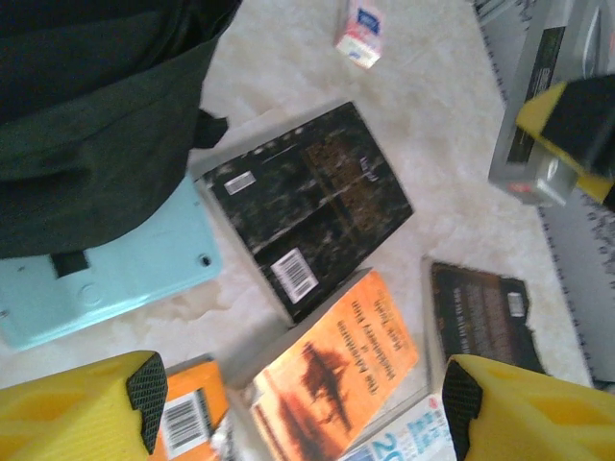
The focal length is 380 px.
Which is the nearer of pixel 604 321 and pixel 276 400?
pixel 276 400

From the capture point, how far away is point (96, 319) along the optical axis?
0.233m

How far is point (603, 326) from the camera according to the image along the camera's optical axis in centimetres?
63.9

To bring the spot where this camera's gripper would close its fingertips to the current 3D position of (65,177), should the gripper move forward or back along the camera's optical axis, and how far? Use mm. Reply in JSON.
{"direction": "forward", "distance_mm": 71}

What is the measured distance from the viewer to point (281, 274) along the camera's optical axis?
318mm

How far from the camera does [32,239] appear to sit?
18.7 cm

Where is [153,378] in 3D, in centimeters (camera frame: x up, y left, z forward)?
(-3.4, 3.5, 8.8)

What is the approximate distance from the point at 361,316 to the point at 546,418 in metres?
0.282

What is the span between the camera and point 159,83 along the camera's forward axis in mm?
175

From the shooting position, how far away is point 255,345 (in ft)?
1.004

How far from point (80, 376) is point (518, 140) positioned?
29.2 centimetres

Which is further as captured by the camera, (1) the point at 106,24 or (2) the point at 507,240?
(2) the point at 507,240

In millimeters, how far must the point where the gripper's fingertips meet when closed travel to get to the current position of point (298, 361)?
209

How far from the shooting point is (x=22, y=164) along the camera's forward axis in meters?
0.147

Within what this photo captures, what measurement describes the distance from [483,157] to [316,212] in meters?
0.359

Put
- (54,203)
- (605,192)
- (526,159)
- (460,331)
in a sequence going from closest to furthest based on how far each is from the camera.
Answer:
(54,203)
(526,159)
(605,192)
(460,331)

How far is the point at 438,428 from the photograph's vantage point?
1.272 ft

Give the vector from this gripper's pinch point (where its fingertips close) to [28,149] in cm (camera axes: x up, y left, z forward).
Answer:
(6.6, 10.5, 4.9)

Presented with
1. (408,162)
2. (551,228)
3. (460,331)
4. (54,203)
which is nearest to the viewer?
(54,203)

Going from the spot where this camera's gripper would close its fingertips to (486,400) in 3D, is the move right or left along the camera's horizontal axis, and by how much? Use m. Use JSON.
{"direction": "right", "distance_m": 0.036}

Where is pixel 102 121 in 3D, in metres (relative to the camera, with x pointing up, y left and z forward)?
(0.048, 0.084, 0.159)

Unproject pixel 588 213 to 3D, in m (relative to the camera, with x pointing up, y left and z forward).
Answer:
(0.035, -0.496, 0.644)

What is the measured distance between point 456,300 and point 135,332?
13.66 inches

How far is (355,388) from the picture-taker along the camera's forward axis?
32.3 cm

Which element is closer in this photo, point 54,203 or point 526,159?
point 54,203

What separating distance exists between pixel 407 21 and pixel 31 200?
56.0cm
